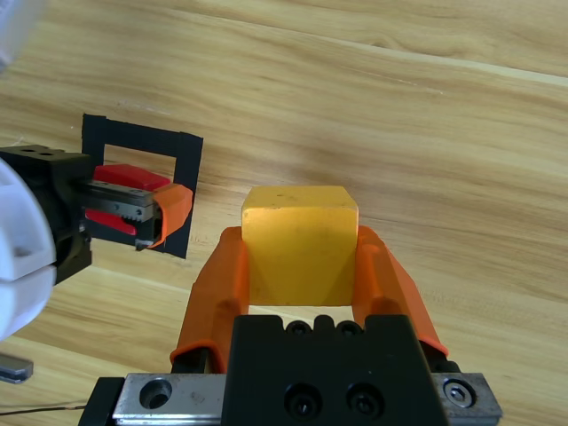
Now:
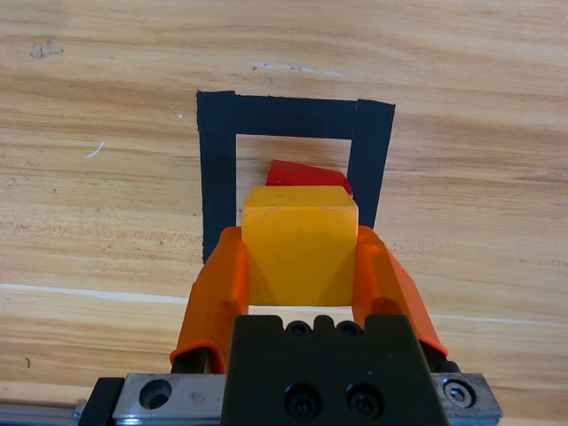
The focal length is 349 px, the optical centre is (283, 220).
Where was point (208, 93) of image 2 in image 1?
[90, 115]
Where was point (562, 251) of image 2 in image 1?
hidden
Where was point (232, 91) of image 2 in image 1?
[104, 116]
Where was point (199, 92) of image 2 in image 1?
[84, 114]
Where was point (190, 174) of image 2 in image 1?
hidden
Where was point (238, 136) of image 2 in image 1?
[106, 145]
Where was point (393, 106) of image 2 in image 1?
[203, 139]
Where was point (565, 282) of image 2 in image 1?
hidden
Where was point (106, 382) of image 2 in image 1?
on the gripper
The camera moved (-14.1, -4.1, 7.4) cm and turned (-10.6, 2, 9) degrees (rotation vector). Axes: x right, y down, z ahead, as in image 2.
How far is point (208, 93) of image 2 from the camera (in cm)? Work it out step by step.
Match in image 1: (90, 115)
Lens distortion: small
Corrected for the turn = (90, 115) rotated by (10.6, -2, -9) degrees = (39, 73)
Parallax in x = 39 - 208 = -169 px
Pixels from centre = 39 - 283 = -244 px
Depth = (focal length · move right - pixels from centre · move ahead) / parallax = (349 · (-14.1) - (-244) · 7.4) / (-169) = (-4920.9 - (-1805.6)) / (-169) = -3115.3 / (-169) = 18.4 cm
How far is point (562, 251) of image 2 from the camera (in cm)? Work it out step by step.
Match in image 1: hidden, so can't triangulate
Estimated depth ≈ 20.7 cm
